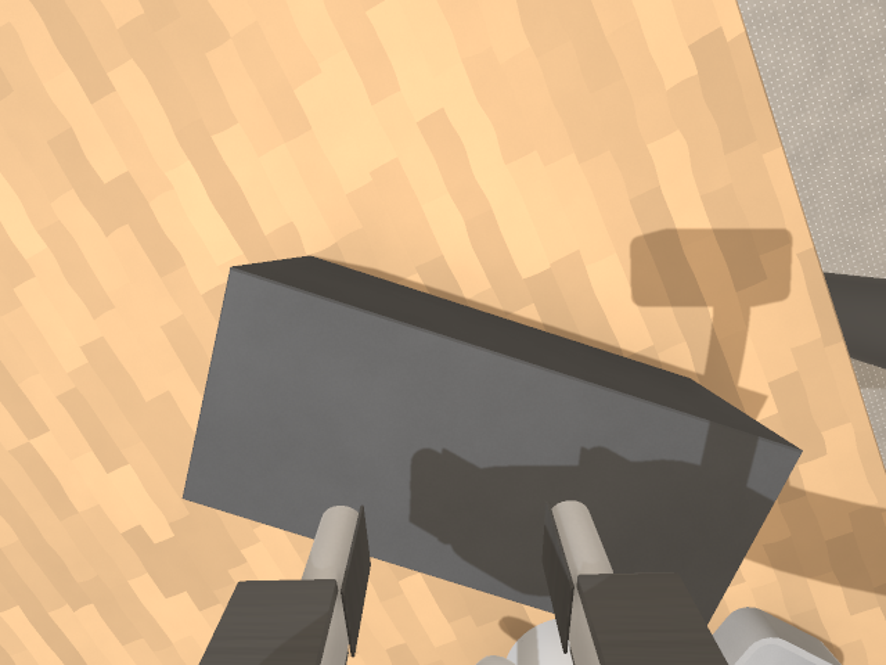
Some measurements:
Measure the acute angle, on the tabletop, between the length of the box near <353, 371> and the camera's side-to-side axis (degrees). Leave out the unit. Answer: 18
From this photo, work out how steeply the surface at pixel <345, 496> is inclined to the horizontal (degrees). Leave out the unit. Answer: 0
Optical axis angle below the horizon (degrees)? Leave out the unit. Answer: 77
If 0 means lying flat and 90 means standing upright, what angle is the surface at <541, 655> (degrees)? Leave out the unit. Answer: 87
